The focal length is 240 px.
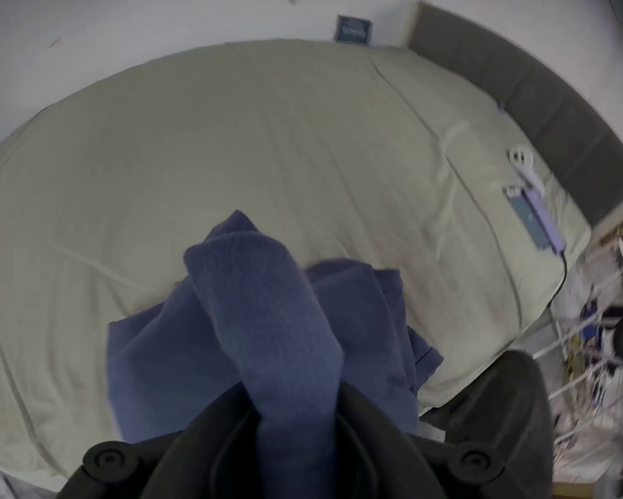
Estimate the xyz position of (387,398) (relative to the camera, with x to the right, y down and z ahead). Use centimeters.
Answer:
(5.1, 9.6, 13.0)

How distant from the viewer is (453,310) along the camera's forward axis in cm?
22.7

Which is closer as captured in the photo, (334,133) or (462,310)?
(462,310)

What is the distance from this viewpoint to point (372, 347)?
146mm

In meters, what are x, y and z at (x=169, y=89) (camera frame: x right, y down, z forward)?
(-0.302, -0.359, 0.384)

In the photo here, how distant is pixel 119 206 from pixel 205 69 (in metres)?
0.465

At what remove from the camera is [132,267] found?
19.3 cm

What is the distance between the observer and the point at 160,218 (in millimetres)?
224

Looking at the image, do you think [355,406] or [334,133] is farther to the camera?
[334,133]

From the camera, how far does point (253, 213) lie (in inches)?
9.58

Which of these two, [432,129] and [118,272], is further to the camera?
[432,129]

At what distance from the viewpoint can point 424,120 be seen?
0.419 metres

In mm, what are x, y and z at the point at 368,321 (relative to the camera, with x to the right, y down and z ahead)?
(40, 49, 156)

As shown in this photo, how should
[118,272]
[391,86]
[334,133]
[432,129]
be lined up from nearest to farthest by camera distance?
[118,272] < [334,133] < [432,129] < [391,86]

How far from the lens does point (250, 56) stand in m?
0.523

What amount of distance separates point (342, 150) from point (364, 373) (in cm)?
28.5

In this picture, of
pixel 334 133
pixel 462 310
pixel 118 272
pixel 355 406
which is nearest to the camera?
pixel 355 406

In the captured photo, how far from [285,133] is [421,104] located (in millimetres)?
371

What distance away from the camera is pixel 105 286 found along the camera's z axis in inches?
6.98

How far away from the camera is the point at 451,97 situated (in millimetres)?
532

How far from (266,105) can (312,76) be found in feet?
0.642

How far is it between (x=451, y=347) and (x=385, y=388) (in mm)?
123

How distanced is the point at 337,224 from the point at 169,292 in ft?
0.600
